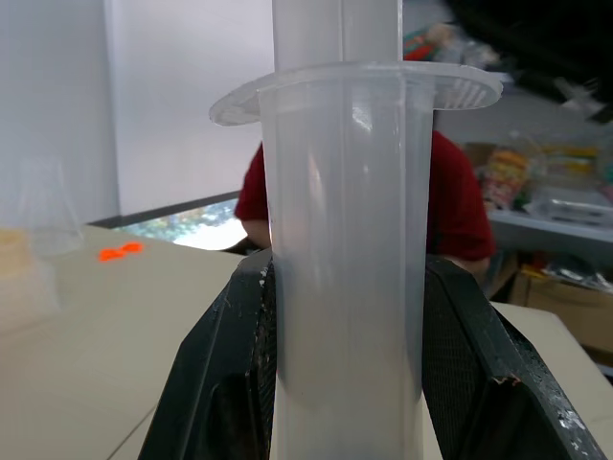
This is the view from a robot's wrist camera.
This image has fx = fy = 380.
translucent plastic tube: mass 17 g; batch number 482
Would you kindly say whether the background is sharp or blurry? The background is blurry.
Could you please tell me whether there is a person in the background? Yes, a person is partly visible in the background.
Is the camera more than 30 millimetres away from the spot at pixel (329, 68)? Yep
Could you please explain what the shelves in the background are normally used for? Shelves are normally used for storing and organising things.
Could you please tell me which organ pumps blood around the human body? The heart pumps blood around the human body.
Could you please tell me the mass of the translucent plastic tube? The mass of the translucent plastic tube is 17 g.
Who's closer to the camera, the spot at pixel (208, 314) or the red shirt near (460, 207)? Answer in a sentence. The nearer one is the spot at pixel (208, 314).
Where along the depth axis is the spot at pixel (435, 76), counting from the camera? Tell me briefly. 70 millimetres.
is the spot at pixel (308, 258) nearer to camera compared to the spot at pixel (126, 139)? Yep
